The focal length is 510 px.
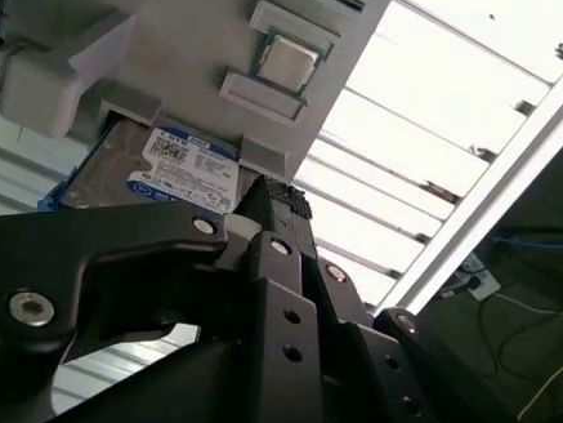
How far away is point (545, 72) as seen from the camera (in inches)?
14.17

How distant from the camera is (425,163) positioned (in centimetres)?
39.0

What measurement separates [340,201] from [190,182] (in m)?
0.152

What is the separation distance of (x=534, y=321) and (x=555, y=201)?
0.408 m

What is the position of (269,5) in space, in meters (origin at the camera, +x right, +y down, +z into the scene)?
(-0.007, -0.124, 0.315)

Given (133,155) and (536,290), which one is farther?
(536,290)

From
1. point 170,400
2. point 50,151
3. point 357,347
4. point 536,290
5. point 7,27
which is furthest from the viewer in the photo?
point 536,290

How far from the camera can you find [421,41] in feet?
1.140

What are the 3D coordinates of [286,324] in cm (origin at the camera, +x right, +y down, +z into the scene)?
(0.1, 2.0, 9.0)

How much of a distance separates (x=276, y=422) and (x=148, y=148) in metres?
0.253

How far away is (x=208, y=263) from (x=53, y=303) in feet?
0.136

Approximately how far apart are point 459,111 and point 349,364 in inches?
12.30

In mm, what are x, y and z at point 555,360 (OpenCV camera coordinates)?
(844, 460, 1610)

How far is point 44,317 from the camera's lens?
2.70 inches

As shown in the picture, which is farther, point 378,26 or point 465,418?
point 378,26

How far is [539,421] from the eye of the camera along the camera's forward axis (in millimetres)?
1741

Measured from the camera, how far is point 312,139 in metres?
0.370

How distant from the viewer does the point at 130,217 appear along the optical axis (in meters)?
0.101

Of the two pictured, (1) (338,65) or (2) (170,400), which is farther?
(1) (338,65)

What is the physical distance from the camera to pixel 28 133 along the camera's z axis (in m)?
0.368

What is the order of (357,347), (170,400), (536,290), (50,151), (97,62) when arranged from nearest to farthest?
1. (170,400)
2. (357,347)
3. (97,62)
4. (50,151)
5. (536,290)

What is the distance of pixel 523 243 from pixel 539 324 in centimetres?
34.3

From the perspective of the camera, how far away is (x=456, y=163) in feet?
1.281
